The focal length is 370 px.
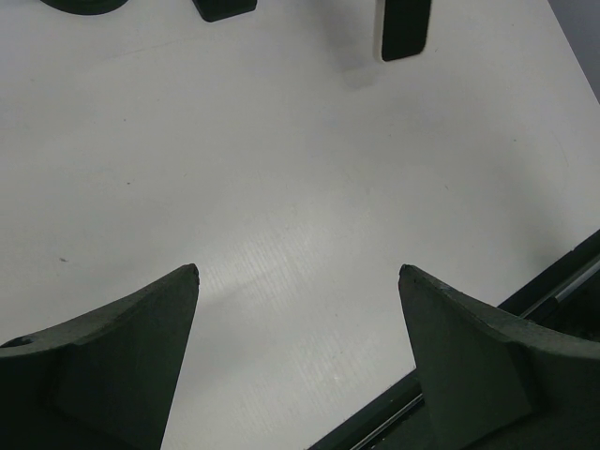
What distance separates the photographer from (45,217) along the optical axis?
0.325 meters

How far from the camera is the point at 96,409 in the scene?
7.6 cm

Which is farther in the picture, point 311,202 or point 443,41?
point 443,41

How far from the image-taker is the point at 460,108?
50.7cm

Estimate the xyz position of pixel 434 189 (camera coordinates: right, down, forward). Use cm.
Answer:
(16.9, -5.3, 47.0)

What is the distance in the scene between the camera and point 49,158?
33.3 centimetres

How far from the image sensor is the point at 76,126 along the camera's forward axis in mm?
344

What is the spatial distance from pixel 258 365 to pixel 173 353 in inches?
10.31

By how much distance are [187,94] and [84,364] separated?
14.29 inches

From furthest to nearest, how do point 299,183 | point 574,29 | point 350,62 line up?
point 574,29 → point 350,62 → point 299,183

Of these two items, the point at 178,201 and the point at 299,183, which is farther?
the point at 299,183

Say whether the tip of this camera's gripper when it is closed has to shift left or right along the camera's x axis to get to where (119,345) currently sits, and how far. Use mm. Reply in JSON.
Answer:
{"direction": "left", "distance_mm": 41}

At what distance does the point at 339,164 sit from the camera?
43.1 centimetres

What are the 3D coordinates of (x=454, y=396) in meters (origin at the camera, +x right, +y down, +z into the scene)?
(0.040, 0.044, 0.096)

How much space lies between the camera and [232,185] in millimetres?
385

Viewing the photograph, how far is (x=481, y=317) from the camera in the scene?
0.296 ft

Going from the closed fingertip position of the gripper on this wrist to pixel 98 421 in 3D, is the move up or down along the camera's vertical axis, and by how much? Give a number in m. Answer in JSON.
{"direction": "down", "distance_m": 0.024}

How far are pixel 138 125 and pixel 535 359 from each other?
0.384 meters

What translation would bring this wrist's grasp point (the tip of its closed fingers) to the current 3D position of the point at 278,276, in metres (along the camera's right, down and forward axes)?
(-0.023, 0.030, 0.237)

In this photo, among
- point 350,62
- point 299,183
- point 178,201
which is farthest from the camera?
point 350,62

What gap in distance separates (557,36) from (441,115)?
307 millimetres

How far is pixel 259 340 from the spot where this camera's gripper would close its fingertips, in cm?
24.3

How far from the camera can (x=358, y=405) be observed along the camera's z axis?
1.291ft

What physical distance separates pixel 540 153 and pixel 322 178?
1.183ft

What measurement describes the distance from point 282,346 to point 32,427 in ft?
1.072

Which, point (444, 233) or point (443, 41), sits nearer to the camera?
point (444, 233)

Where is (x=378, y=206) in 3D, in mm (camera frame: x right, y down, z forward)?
(91, -29, 439)
